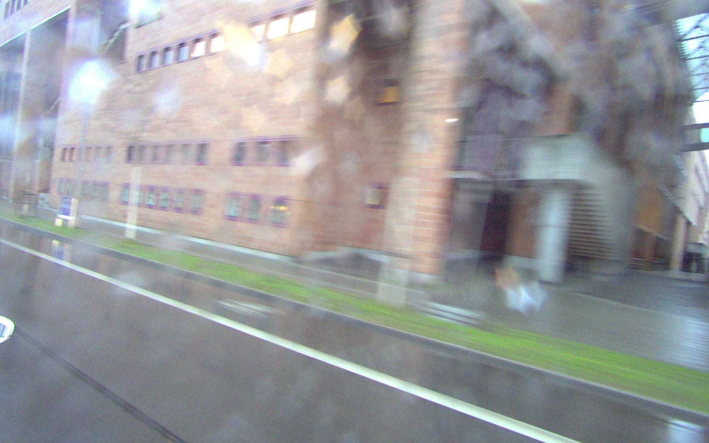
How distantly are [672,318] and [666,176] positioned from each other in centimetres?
3466

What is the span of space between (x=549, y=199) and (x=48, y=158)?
33.7 m

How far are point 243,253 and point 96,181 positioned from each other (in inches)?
510

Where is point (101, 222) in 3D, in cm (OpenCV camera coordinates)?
(-1372, -48, 1966)

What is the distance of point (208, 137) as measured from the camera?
14.9 metres

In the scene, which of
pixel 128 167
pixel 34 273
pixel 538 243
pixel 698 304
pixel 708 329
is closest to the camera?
pixel 34 273

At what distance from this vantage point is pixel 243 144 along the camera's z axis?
544 inches

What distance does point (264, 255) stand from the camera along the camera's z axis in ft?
41.9

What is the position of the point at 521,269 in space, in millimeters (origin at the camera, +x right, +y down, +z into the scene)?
(7137, 1580, 15749)

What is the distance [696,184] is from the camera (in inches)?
2239

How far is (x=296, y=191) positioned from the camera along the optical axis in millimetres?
12057

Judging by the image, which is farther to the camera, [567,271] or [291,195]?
[567,271]

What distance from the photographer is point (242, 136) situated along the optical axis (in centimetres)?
1375

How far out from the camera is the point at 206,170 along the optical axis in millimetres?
14832

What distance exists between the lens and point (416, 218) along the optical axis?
32.6ft

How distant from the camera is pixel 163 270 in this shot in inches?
376

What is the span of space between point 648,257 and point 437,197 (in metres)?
33.3

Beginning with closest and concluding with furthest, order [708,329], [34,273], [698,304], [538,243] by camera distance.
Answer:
[34,273] → [708,329] → [698,304] → [538,243]

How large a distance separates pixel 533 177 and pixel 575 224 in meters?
4.14

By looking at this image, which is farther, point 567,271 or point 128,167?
point 128,167

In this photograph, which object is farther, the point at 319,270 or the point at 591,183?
the point at 591,183

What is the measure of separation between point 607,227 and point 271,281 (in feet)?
44.0

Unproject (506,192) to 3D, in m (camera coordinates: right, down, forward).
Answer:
(6.80, -1.68, 16.45)
